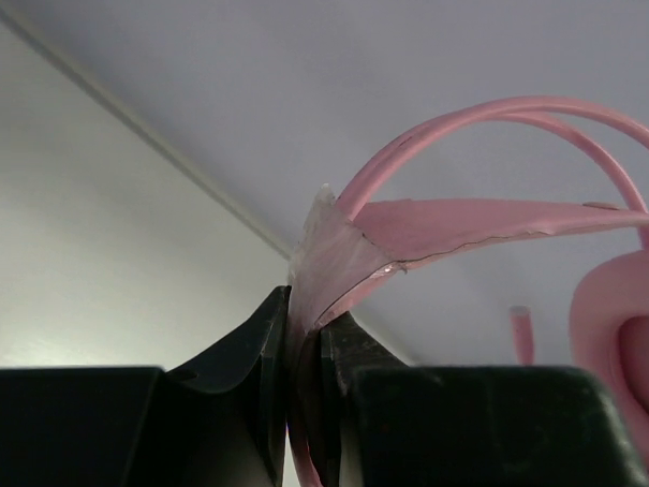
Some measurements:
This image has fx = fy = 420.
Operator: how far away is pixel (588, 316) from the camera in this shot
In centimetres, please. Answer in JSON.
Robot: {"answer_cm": 18.8}
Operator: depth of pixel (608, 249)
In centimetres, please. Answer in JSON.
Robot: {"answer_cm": 55.7}
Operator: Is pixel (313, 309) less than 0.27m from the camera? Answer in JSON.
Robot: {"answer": true}
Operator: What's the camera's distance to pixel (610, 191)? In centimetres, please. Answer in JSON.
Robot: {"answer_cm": 47.9}
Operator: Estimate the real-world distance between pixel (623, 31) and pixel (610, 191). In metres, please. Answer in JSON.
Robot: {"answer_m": 0.192}
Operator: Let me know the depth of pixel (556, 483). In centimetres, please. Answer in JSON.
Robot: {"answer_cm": 2.8}
